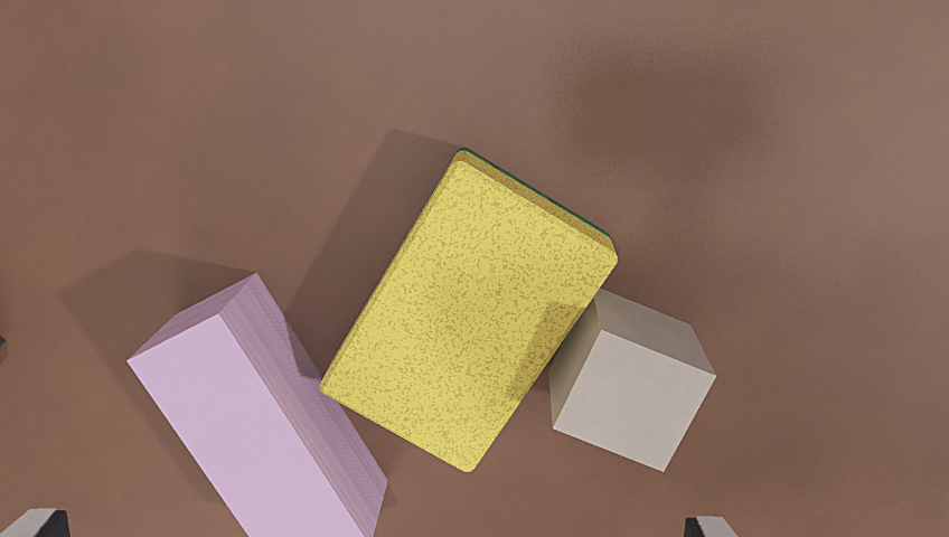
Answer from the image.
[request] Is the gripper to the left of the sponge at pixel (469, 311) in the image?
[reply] Yes.
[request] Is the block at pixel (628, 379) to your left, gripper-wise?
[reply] No.
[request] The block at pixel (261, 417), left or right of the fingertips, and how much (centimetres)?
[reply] 7 cm left.
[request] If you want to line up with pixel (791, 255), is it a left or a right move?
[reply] Right for pixel (791, 255).
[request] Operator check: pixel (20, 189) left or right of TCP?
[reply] Left, as far as I can tell.
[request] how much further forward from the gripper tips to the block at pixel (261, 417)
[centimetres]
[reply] Around 21 cm forward.
